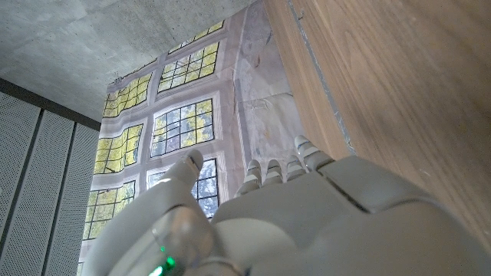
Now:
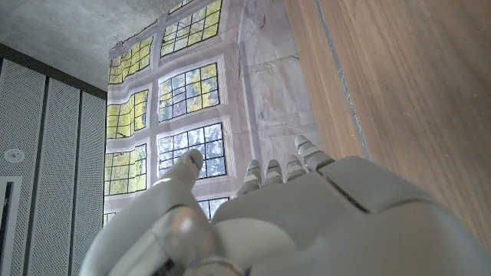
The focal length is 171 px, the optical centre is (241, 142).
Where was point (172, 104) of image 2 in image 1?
[166, 139]
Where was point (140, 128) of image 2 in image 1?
[130, 163]
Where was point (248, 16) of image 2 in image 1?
[243, 57]
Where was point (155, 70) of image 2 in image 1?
[151, 105]
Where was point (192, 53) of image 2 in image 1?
[189, 89]
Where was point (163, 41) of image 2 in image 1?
[161, 78]
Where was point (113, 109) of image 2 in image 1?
[104, 143]
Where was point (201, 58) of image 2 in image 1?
[197, 94]
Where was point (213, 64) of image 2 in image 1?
[209, 100]
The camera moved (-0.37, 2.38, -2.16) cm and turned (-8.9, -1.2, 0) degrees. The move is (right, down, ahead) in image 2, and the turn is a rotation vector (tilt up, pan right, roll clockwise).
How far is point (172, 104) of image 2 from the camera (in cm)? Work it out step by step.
Same point in image 1: (166, 139)
Lens distortion: small
Without the rotation = (166, 139) rotated by (8.9, 1.2, 0) degrees = (169, 112)
Disparity in y = 112 - 104 = 8 px, too small to triangulate
Estimated depth ≈ 68.1 cm
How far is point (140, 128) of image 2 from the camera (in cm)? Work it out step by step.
Same point in image 1: (130, 163)
Lens distortion: small
Without the rotation = (130, 163) rotated by (8.9, 1.2, 0) degrees = (136, 136)
Disparity in y = 136 - 128 = 8 px, too small to triangulate
Estimated depth ≈ 72.1 cm
